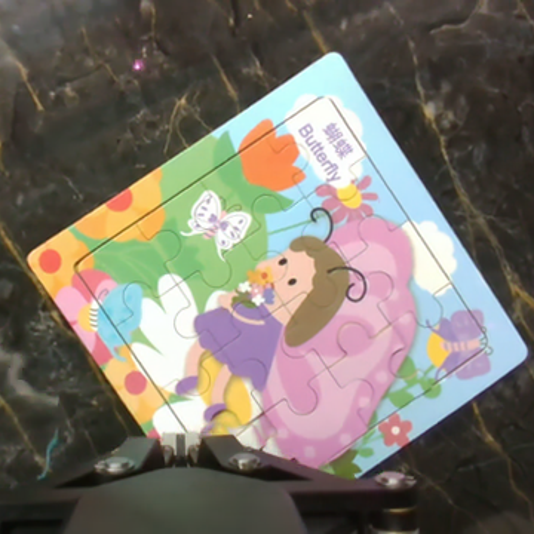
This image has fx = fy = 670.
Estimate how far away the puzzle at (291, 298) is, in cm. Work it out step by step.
Physical size ≈ 14.7 cm
Opposite edges: (128, 408), (434, 204)
Size in pixels = √((434 - 128)² + (408 - 204)²) = 368 px
Depth = focal length · physical size / size in pixels = 670 · 14.7 / 368 = 26.8 cm
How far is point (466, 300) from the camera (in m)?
0.27
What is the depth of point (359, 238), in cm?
26.9
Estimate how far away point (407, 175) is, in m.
0.27
